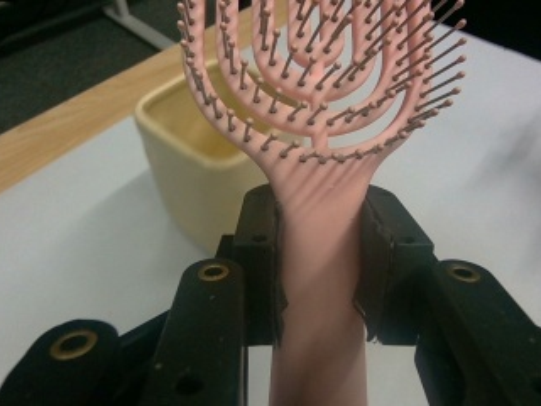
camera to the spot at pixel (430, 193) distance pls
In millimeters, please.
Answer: 325 mm
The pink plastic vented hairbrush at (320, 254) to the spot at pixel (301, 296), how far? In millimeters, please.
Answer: 12 mm
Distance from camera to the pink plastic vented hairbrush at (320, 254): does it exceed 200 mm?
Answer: no
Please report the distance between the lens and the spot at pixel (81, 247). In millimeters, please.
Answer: 286 mm
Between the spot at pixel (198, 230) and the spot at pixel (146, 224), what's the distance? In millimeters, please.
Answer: 64 mm
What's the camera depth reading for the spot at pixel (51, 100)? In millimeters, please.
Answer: 1364 mm
